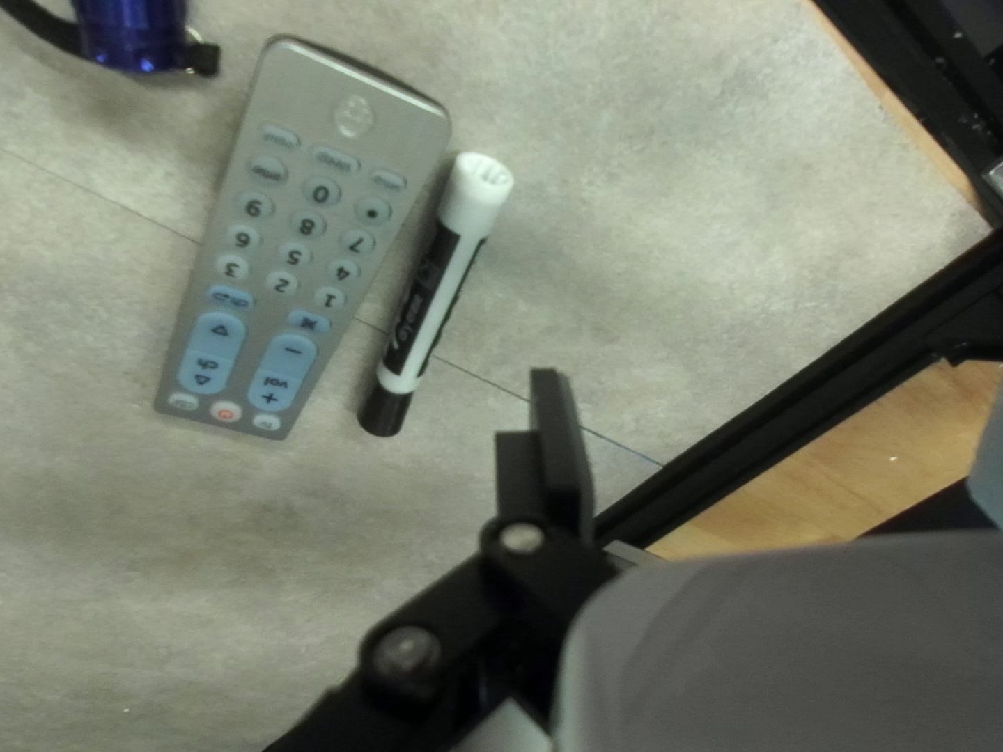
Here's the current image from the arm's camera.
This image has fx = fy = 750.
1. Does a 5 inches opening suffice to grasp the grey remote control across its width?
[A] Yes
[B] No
A
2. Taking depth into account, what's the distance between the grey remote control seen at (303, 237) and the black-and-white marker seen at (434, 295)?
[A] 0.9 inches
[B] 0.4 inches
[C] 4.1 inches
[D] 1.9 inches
D
